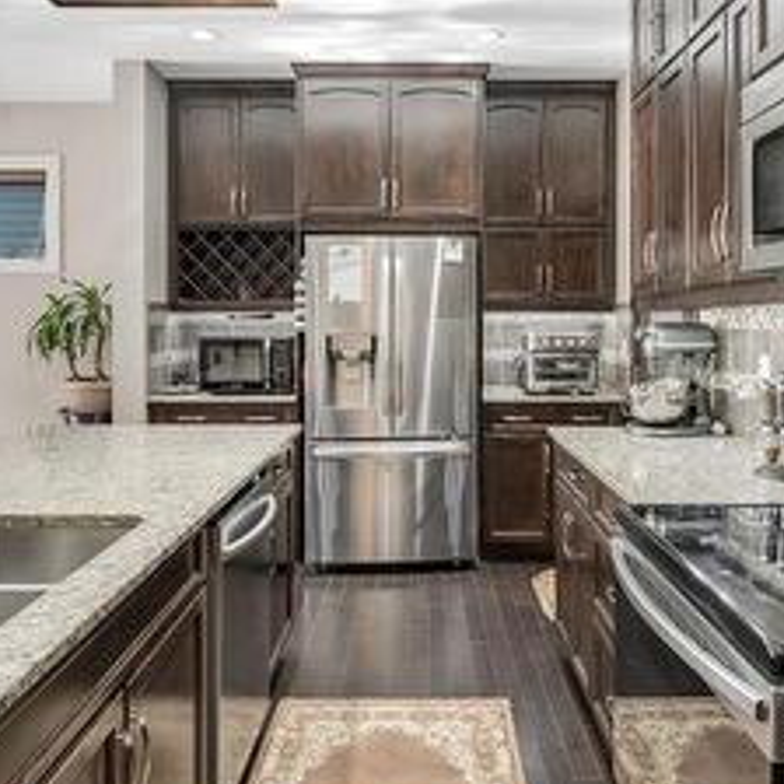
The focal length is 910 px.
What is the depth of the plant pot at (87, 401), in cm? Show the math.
Edges: (61, 406), (113, 406)
Real span: about 27.2 cm
Apparent span = 113 - 61 = 52 px
Depth = focal length * real span / apparent span = 910 * 27.2 / 52 = 476.0 cm
